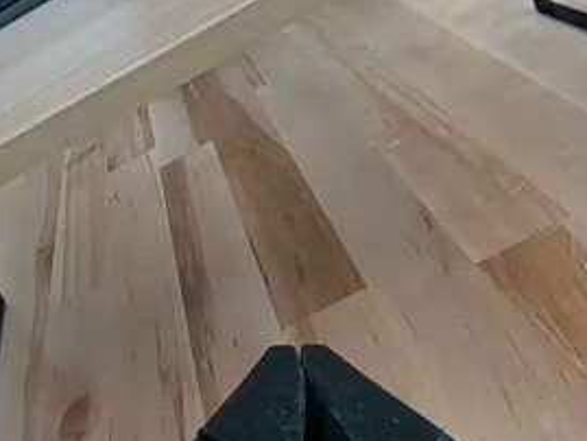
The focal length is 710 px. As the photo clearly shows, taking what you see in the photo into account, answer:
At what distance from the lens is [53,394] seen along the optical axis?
354mm

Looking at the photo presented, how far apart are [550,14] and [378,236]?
20.6 centimetres

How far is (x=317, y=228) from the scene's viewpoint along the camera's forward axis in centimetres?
37.5

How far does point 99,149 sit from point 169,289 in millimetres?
253

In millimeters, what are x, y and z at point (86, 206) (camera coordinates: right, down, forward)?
(-155, -10, 521)

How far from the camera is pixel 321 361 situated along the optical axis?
0.317 ft

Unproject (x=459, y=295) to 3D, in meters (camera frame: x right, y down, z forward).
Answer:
(0.067, 0.031, 0.296)

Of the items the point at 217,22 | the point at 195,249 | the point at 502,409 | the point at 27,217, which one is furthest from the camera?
the point at 27,217

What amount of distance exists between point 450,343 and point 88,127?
157 mm

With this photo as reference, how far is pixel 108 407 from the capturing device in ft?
1.077

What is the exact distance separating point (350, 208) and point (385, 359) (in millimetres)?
112

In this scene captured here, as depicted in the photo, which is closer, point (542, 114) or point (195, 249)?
point (542, 114)

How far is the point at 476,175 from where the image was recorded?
0.356 metres

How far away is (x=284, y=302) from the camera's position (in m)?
0.338

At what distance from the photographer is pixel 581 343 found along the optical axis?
0.254 m

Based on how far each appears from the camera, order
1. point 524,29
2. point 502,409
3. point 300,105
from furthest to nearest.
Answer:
point 300,105, point 524,29, point 502,409

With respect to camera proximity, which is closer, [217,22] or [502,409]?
[217,22]

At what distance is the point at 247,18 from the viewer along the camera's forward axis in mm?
216

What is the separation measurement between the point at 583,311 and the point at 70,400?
238mm

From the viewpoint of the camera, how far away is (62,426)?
1.083 ft

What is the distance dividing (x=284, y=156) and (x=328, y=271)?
0.430 ft

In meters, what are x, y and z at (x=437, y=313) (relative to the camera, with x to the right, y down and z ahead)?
(0.058, 0.038, 0.292)

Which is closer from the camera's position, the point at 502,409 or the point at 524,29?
the point at 502,409
